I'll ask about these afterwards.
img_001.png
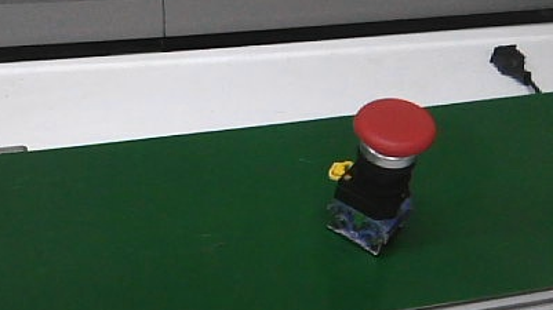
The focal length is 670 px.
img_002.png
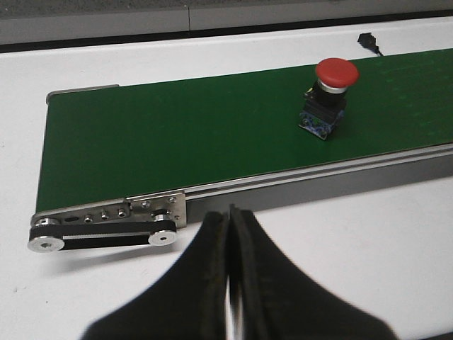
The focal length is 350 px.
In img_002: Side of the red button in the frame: right.
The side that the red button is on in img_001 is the right.
